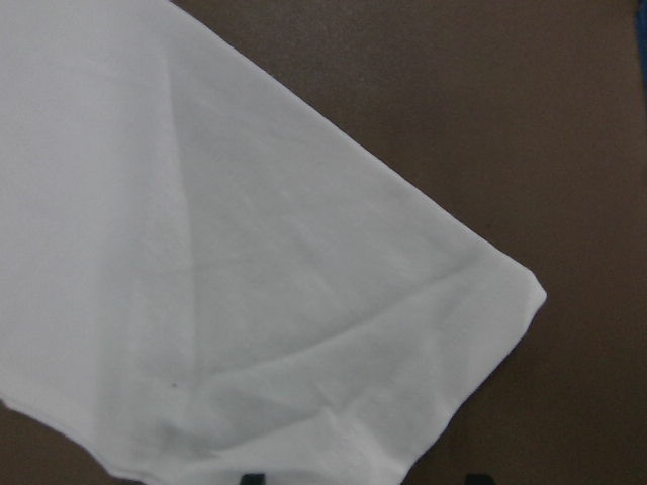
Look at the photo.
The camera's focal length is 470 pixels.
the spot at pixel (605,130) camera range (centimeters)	17.0
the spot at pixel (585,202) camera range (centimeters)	16.7
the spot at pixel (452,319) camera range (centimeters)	15.9
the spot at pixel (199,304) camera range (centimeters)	15.7
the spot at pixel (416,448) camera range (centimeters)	15.2
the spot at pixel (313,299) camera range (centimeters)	15.9
